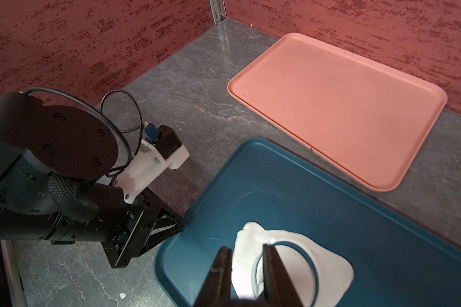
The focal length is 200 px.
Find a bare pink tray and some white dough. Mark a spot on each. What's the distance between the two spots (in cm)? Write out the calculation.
Bare pink tray: at (357, 110), depth: about 39.2 cm
White dough: at (334, 269), depth: about 25.9 cm
Offset across the image: about 24.6 cm
Depth offset = 39.2 - 25.9 = 13.3 cm
Total distance = sqrt(offset across the image^2 + depth offset^2) = sqrt(24.6^2 + 13.3^2) = 28.0 cm
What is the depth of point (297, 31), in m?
0.53
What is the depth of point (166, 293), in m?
0.27
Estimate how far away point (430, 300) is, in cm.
23.6
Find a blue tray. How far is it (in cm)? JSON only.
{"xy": [417, 282], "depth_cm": 24.6}
